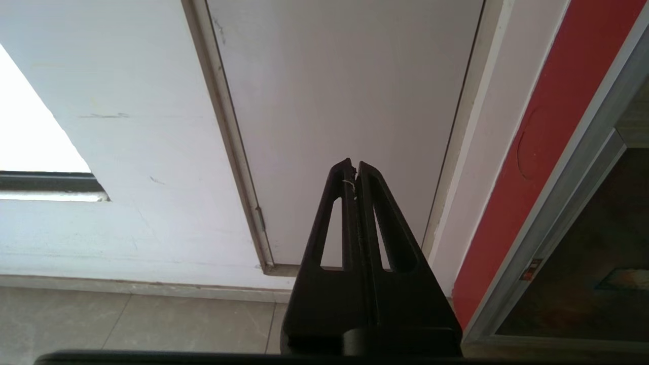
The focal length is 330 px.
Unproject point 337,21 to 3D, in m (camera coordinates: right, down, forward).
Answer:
(0.021, -0.297, 0.590)

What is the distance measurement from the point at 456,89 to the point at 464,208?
313 millimetres

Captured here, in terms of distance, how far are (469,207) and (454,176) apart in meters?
0.10

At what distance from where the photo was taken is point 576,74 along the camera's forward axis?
0.49 meters

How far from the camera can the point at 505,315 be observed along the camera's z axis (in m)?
0.82

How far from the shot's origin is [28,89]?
0.78 meters

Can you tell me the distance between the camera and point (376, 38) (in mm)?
604

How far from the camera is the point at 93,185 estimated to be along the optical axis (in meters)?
0.94

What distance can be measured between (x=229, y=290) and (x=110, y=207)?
18.91 inches

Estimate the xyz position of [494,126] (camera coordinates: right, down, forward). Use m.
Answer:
(0.343, -0.121, 0.669)

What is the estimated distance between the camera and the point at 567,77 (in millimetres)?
509

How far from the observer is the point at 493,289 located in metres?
0.75

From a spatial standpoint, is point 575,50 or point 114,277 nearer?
point 575,50

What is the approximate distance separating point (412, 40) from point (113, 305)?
1.33m

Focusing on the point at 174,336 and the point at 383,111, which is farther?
the point at 174,336

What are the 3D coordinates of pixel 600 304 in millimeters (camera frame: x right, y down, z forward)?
(646, 279, 771)

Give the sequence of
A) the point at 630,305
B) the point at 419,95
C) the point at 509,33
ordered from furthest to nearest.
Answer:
the point at 630,305 > the point at 419,95 > the point at 509,33

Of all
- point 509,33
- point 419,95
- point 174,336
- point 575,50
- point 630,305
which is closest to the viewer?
point 575,50

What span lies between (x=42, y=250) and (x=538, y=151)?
4.846ft

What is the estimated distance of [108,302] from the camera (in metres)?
1.22

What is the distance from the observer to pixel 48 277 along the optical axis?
1232mm

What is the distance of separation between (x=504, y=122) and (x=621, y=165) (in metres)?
0.21

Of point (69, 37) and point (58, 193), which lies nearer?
point (69, 37)
